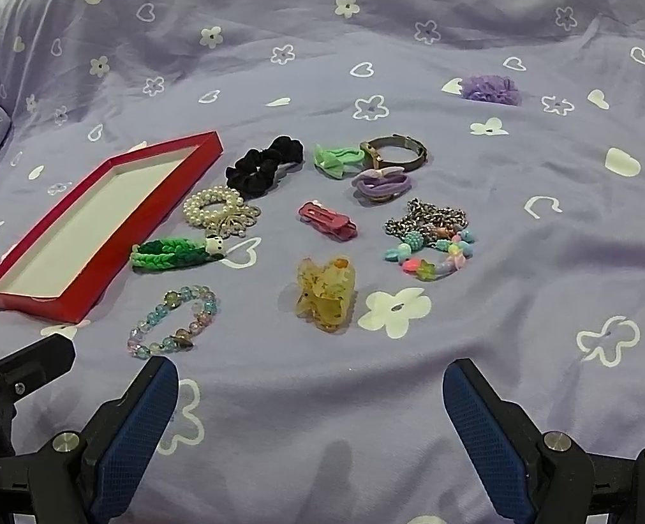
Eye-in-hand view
Query: Judging by depth only, is the surface at (210, 496) nearer to the viewer than the surface at (458, 184)? Answer yes or no.
Result: Yes.
Query: Can you measure the surface at (157, 300) to the surface at (458, 184) (inches)?
Result: 10
Query: Let me check the distance from the surface at (11, 280) to the surface at (210, 496). Report lengths in inches.
Result: 15
